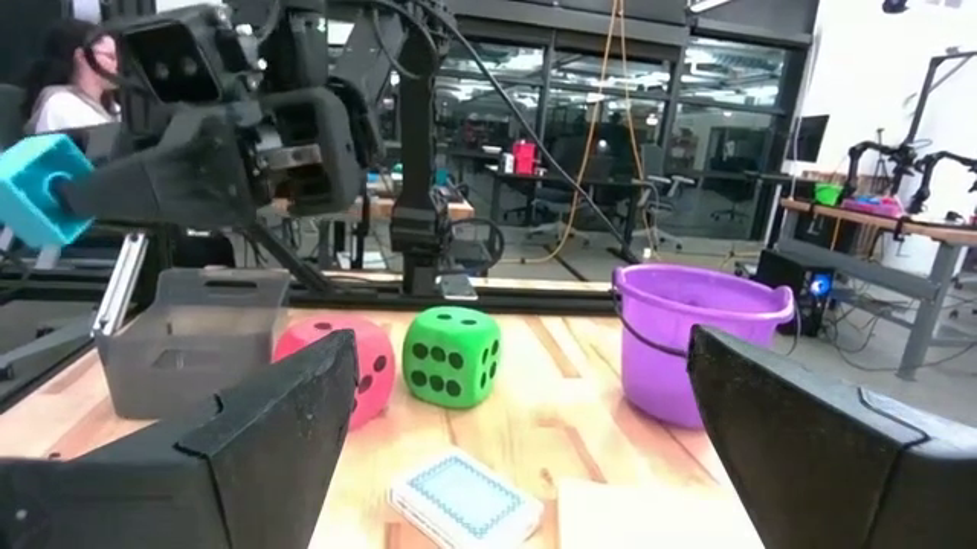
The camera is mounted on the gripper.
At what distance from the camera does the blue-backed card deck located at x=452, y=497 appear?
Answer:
Around 34.3 cm
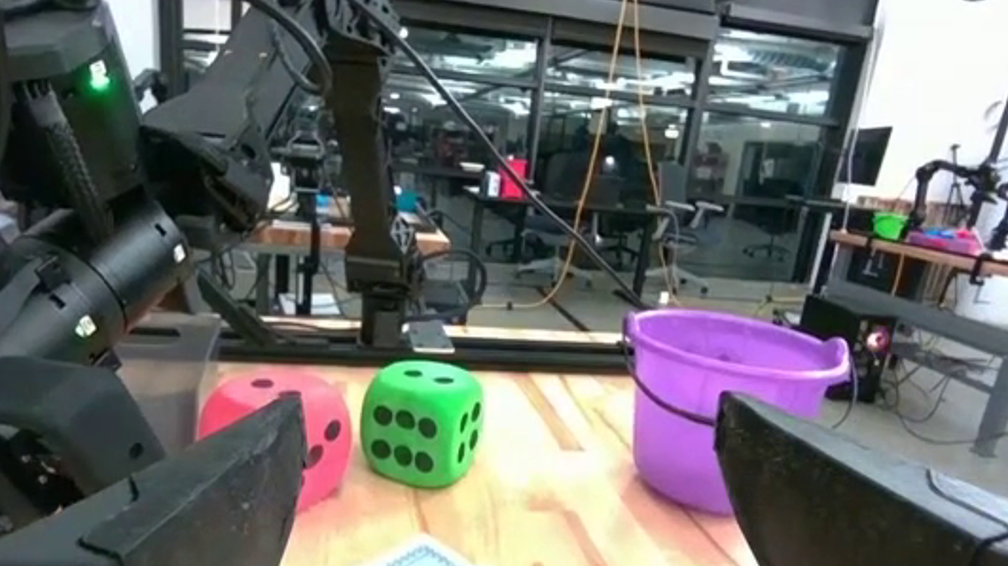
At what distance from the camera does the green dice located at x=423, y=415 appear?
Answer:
Around 46.5 cm
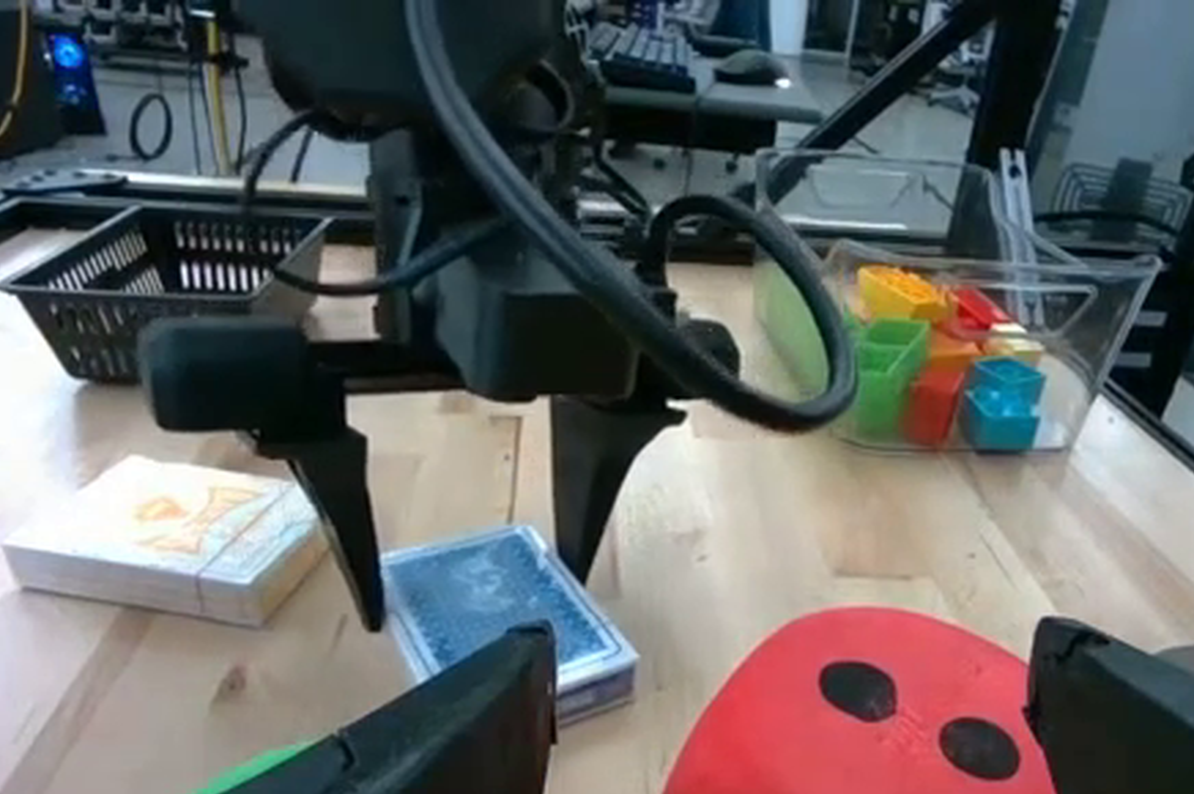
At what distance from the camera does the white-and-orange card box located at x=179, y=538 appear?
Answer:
Around 31.5 cm
